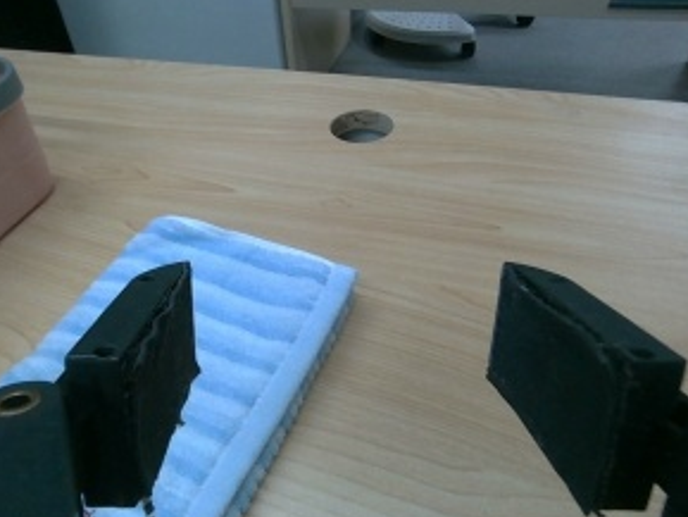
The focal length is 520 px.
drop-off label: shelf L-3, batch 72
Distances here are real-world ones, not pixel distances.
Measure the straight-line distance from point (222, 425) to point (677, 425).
Approximately 17.2 centimeters.

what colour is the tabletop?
light wood brown

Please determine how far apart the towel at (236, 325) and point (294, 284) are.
Approximately 3.4 centimeters.

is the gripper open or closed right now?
it's open, with a wide gap between the two jaws.

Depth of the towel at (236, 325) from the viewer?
Approximately 24.7 centimeters.

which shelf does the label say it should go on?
shelf L-3

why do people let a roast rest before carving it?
resting lets the juices settle back into the meat so it stays moist.

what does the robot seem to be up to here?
probably picking up or folding a cloth

